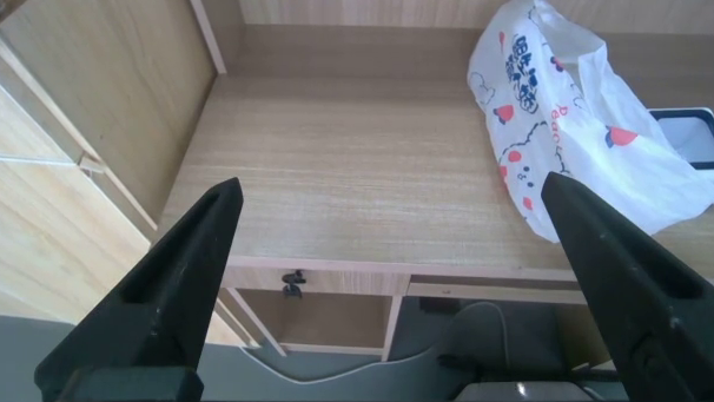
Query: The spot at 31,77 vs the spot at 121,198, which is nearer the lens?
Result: spot at 31,77
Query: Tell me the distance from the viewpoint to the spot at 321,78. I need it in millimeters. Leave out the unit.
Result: 554
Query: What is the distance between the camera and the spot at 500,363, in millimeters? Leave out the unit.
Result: 925
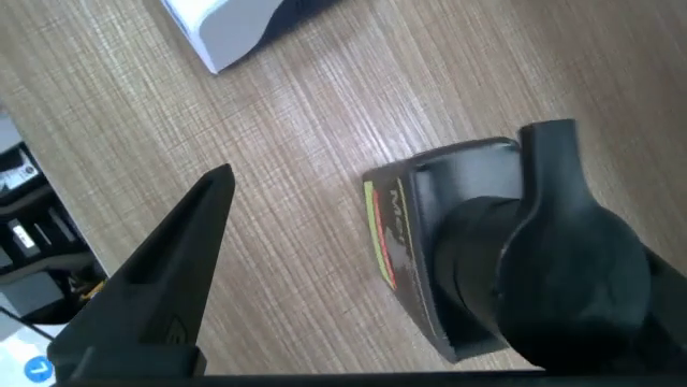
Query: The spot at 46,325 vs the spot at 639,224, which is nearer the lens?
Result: spot at 639,224
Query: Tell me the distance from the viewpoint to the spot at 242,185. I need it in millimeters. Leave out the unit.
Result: 195
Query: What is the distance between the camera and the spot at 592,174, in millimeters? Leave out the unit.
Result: 214
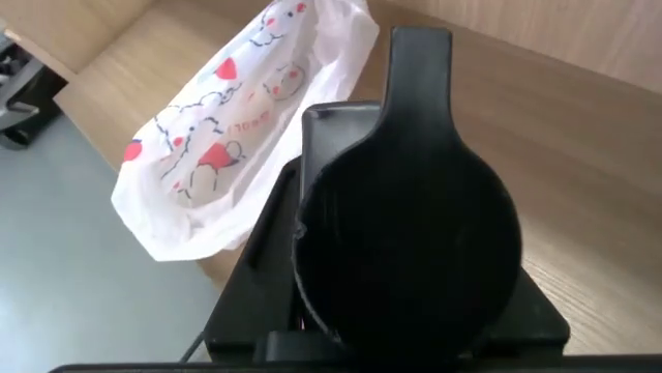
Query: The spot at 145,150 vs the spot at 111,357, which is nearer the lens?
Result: spot at 145,150
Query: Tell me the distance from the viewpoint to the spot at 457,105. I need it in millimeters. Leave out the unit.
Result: 375
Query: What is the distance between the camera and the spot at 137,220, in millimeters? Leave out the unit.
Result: 310
